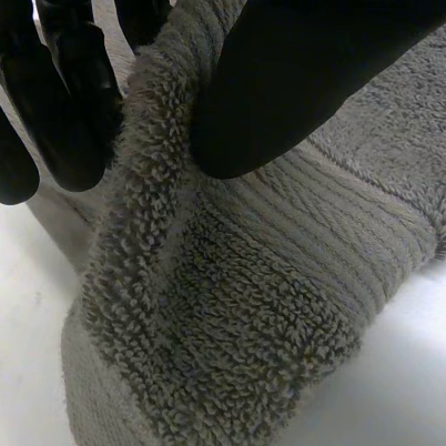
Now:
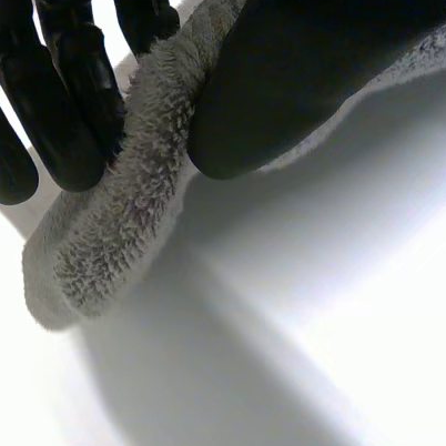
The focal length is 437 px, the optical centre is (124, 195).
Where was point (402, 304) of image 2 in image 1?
out of view
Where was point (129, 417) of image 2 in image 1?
out of view
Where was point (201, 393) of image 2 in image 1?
out of view
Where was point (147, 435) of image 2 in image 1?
out of view
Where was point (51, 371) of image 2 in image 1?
out of view
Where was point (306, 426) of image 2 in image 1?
out of view
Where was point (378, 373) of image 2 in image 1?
out of view
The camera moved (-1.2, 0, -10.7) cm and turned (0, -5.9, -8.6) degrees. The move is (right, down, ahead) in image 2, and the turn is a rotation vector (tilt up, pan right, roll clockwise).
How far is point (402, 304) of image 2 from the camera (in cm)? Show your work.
In image 1: out of view, so can't triangulate
Depth ≈ 19.4 cm
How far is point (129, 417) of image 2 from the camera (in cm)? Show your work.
In image 1: out of view, so can't triangulate
Depth ≈ 22.0 cm
